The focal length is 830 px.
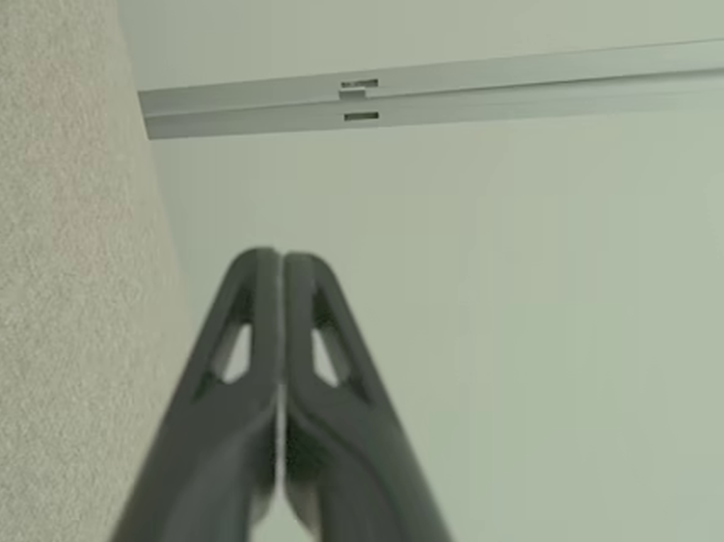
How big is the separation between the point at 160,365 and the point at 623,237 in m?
0.624

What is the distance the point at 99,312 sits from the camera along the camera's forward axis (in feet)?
1.157

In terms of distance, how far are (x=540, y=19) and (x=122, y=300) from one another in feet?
1.709

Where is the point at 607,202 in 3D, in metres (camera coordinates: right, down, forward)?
(0.254, -0.073, 0.899)

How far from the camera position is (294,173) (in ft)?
2.833

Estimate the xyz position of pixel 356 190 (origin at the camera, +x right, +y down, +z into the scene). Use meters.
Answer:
(-0.004, -0.086, 0.880)

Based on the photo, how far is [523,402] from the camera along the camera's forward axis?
1091 mm

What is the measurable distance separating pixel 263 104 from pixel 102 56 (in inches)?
16.97

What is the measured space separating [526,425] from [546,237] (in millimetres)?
307

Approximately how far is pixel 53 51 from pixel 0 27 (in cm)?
4.6

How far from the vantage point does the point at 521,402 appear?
109.1 cm

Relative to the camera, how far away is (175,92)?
2.591ft

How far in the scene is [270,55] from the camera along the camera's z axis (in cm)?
76.8

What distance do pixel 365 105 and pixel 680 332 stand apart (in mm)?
479

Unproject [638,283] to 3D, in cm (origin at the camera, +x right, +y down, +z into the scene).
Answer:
(30.6, 1.3, 97.0)

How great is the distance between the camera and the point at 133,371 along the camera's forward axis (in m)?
0.393

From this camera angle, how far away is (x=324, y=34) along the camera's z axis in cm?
75.7

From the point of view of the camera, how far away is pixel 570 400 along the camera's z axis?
42.89 inches
